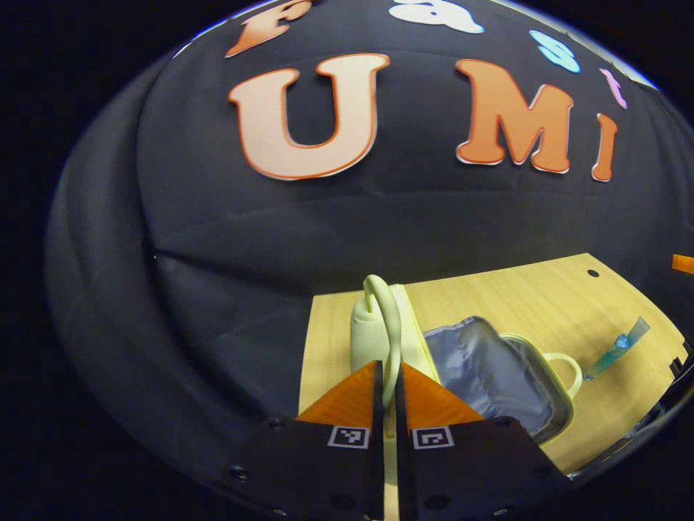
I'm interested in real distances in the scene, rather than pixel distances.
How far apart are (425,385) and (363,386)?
0.03 m

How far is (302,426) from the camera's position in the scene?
67 millimetres

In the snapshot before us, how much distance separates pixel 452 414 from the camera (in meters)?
0.07

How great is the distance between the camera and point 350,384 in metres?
0.11

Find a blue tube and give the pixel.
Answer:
(617,349)

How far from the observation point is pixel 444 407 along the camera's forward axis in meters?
0.08

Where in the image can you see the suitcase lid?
[369, 334]

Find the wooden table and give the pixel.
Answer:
(504, 289)

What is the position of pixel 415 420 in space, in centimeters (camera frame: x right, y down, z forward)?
(2.5, 7.6, 7.2)

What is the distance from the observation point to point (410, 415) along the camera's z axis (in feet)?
0.25

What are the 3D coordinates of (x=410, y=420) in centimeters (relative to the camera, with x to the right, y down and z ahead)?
(2.3, 7.6, 7.2)

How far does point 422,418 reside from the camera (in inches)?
2.83

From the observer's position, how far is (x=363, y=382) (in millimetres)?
109

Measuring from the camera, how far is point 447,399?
0.273 feet
